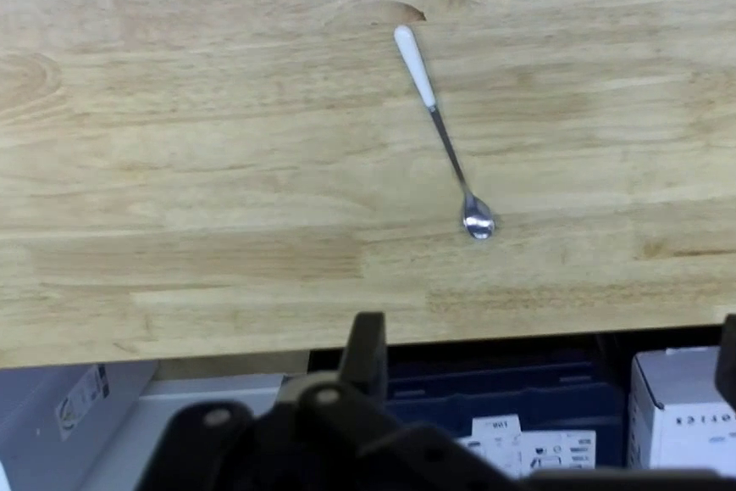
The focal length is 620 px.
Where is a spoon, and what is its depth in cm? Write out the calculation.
Pixel: (442, 132)
Opposite edges: (400, 25), (485, 239)
Size in the image = sqrt((485 - 400)**2 + (239 - 25)**2) = 230 px
Physical size ~ 17.6 cm
Distance from the camera = focal length * physical size / size in the image = 620 * 17.6 / 230 = 47.4 cm
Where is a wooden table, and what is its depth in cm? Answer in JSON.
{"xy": [150, 166], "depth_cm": 49.7}
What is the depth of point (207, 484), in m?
0.091
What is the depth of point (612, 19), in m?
0.448
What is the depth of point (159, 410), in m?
1.334
